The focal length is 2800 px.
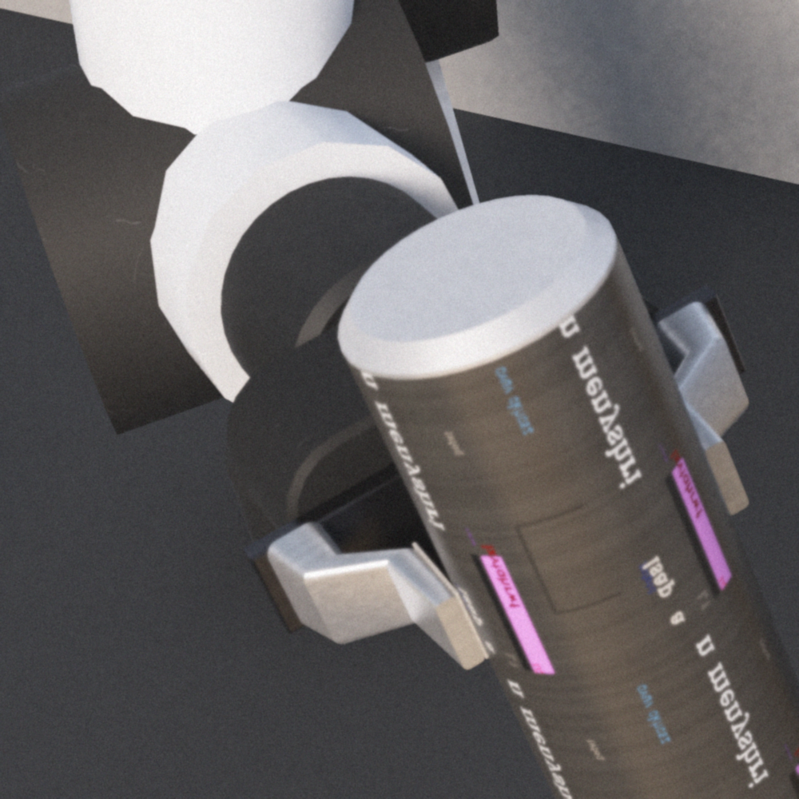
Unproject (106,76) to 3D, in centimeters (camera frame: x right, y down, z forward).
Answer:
(-7.2, -7.9, 68.5)

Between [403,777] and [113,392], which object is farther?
[403,777]

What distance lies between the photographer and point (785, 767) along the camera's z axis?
53.5 centimetres

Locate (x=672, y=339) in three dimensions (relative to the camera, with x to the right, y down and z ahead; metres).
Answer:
(0.055, -0.012, 0.564)

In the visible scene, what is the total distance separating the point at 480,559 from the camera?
504 mm

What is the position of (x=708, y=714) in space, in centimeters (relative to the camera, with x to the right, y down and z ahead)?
(5.7, 5.9, 52.0)

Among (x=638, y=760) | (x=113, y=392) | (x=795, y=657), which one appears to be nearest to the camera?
(x=638, y=760)

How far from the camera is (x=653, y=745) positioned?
0.52 meters

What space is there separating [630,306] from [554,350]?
0.02 metres

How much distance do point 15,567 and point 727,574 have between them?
43.5 cm

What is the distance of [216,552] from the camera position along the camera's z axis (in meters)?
0.89

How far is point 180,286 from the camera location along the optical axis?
0.66 meters

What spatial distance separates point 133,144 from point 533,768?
0.21 metres

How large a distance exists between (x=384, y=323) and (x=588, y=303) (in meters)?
0.04

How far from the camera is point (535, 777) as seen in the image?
752 millimetres

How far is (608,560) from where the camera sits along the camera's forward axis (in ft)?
1.64

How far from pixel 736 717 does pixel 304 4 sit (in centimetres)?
23.2

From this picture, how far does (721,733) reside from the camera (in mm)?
522

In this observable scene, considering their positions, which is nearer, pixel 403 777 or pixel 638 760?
pixel 638 760

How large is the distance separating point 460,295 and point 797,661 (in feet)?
1.00

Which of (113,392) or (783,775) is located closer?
(783,775)

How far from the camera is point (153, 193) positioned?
0.68 metres

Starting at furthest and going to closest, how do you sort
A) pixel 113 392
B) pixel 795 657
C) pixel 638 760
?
pixel 795 657, pixel 113 392, pixel 638 760
